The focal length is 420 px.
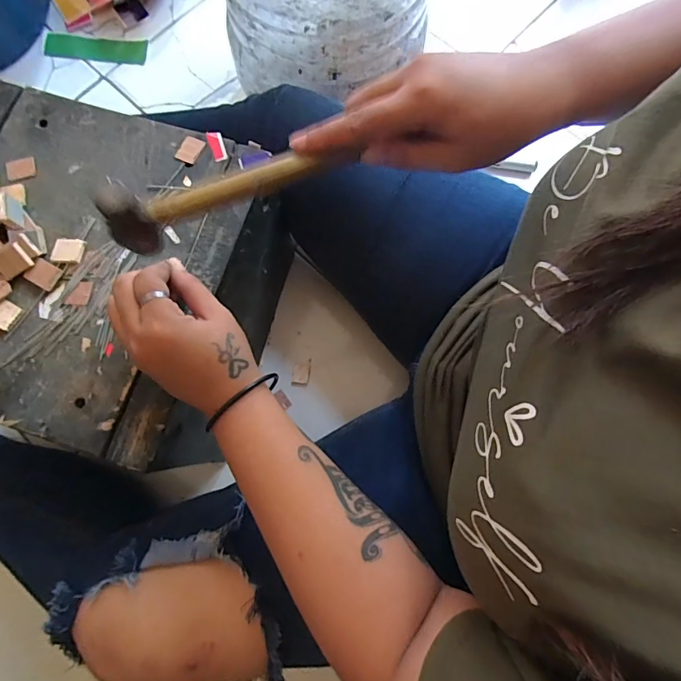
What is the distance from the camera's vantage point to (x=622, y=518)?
0.140 metres

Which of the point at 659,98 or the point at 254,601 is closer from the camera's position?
the point at 659,98

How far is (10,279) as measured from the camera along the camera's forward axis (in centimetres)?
33.4

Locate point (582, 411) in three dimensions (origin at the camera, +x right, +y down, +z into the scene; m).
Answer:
(0.092, 0.027, 0.161)

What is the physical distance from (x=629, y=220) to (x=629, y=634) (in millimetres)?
144

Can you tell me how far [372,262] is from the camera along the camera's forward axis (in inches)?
17.28

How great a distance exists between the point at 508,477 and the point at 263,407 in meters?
0.168

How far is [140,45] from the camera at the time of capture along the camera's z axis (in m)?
0.635

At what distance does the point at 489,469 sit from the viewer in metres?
0.184

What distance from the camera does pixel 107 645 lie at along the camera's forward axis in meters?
0.328

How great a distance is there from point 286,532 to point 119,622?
18.8 centimetres

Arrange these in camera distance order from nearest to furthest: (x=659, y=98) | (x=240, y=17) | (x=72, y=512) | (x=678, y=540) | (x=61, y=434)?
(x=678, y=540) → (x=659, y=98) → (x=61, y=434) → (x=72, y=512) → (x=240, y=17)

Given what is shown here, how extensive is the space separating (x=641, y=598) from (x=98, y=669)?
0.393 m

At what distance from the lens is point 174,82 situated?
2.056 ft

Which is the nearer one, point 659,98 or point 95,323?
point 659,98

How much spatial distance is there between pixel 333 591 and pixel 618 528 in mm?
159

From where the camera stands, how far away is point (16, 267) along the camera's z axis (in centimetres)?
33.1

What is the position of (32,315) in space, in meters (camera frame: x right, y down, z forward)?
(-0.244, -0.020, 0.334)

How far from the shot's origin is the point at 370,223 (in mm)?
416

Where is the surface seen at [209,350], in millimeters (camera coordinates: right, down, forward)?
(-86, 7, 276)

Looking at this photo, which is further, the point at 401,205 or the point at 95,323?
the point at 401,205

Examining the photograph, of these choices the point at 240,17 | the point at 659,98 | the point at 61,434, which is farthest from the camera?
the point at 240,17
